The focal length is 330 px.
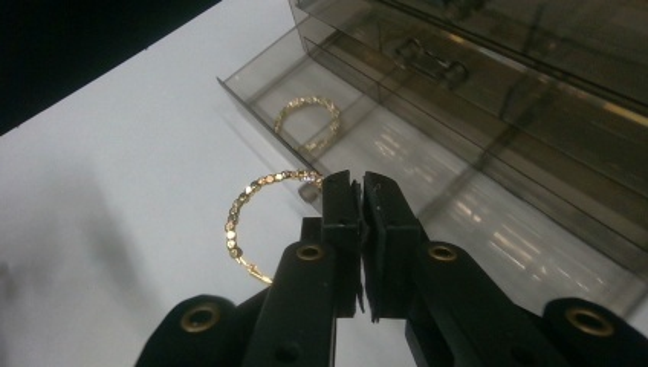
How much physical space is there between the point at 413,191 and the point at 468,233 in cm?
3.4

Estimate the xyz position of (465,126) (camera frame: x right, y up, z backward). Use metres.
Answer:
(0.071, 0.029, -0.166)

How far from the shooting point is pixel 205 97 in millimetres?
253

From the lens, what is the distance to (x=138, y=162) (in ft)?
0.763

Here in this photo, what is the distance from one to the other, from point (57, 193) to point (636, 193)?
321mm

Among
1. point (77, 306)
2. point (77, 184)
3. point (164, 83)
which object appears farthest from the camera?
point (164, 83)

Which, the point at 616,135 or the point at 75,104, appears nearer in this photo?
the point at 616,135

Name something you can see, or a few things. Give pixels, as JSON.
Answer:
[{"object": "gold bracelet", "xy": [255, 219]}]

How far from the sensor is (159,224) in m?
0.202

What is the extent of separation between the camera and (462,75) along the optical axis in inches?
5.57

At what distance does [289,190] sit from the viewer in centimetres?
19.4

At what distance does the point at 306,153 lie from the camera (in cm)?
20.1

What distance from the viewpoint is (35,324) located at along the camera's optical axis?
0.185 meters

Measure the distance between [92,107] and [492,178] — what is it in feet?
1.007

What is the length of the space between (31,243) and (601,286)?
316 millimetres

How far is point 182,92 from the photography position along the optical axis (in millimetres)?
262

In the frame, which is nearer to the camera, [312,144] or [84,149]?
[312,144]

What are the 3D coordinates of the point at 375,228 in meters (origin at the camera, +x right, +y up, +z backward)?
(0.012, -0.011, -0.080)
